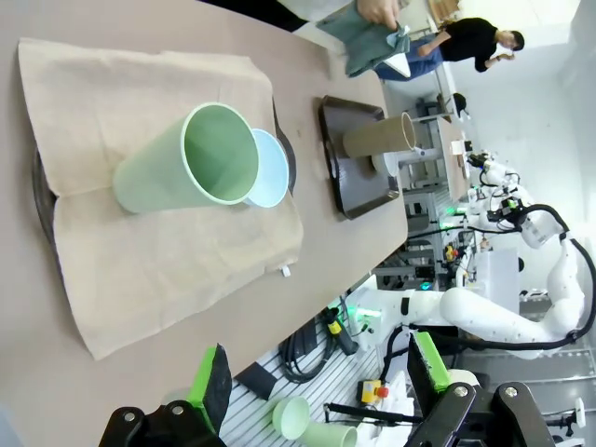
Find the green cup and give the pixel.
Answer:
(186,173)

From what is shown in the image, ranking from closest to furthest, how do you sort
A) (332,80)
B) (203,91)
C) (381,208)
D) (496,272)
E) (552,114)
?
1. (203,91)
2. (332,80)
3. (381,208)
4. (496,272)
5. (552,114)

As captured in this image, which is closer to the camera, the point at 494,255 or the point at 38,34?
the point at 38,34

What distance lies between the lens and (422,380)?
10.7 centimetres

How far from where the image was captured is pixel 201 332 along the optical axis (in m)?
0.431

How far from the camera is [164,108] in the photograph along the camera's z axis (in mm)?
396

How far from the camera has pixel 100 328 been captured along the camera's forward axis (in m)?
0.297

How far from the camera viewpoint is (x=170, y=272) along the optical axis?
1.257 feet

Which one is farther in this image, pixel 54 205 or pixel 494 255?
pixel 494 255

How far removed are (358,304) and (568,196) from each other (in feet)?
14.204

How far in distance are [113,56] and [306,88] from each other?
1.483ft

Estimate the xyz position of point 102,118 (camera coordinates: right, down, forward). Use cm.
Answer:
(-22.0, -12.4, 32.5)

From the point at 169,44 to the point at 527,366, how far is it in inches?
180.78

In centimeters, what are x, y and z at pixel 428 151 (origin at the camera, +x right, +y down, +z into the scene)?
(91.8, -53.7, 220.4)

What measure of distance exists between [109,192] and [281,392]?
25.19 inches

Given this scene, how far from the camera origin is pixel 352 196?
2.637 feet

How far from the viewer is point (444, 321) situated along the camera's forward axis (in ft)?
3.053

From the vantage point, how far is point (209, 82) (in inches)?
17.71
